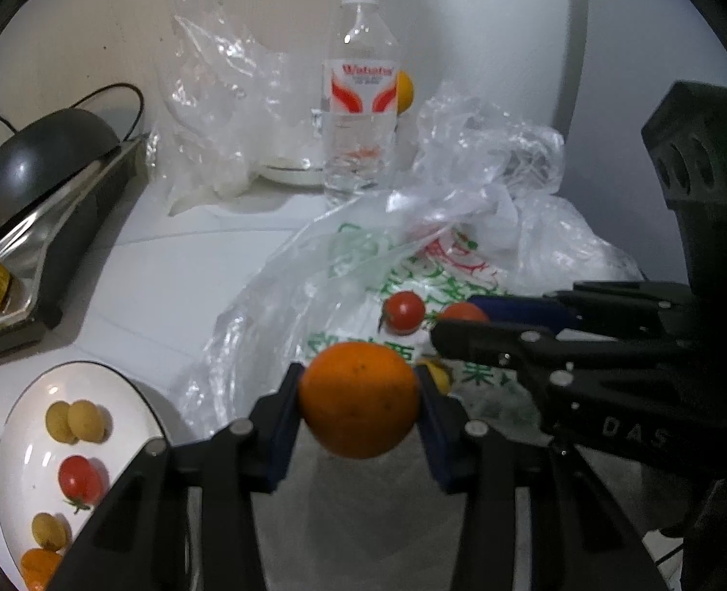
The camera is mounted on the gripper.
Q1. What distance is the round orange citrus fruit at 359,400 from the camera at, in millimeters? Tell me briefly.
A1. The round orange citrus fruit at 359,400 sits 86 mm from the camera.

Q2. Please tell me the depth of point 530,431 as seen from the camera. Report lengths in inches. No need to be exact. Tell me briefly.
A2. In this image, the depth of point 530,431 is roughly 5 in.

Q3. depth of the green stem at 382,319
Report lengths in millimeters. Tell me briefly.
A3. The green stem at 382,319 lies at roughly 184 mm from the camera.

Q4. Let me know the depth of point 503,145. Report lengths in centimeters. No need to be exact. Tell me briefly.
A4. In camera coordinates, point 503,145 has a depth of 20 cm.

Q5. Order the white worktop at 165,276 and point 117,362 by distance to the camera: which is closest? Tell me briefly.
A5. Of point 117,362 and the white worktop at 165,276, the one nearer the lens is point 117,362.

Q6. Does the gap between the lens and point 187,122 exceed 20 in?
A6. No.

